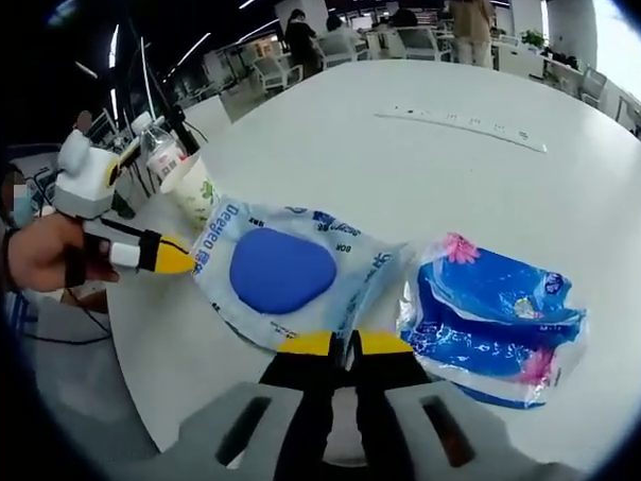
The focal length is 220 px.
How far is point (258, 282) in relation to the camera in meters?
0.18

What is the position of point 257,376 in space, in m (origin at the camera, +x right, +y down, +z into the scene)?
(-0.050, 0.103, 0.144)

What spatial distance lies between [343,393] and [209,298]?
15.1cm

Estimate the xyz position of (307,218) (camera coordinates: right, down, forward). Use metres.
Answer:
(-0.012, -0.021, 0.207)

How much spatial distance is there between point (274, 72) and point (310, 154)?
3.17m

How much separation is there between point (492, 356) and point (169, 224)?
1.466 ft

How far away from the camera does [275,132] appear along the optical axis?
1.332 feet

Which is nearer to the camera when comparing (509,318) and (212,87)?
(509,318)

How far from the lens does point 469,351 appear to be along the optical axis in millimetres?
104

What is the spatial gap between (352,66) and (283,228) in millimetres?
838

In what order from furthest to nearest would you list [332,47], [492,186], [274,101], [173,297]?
[332,47], [274,101], [173,297], [492,186]

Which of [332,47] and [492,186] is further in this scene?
[332,47]

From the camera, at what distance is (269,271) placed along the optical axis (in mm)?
188

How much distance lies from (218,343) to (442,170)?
283 millimetres

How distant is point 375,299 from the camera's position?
0.493ft

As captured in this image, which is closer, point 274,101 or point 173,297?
point 173,297

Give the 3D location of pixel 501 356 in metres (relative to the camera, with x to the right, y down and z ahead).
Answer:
(0.111, 0.075, 0.093)

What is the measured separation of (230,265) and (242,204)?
7.4cm

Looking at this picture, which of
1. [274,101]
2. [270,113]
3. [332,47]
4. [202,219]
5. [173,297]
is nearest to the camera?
[173,297]

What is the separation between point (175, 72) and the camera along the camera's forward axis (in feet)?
10.66

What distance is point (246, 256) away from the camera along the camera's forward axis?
0.20 m

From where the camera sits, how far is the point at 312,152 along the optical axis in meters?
0.31

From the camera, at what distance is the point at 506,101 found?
0.28m
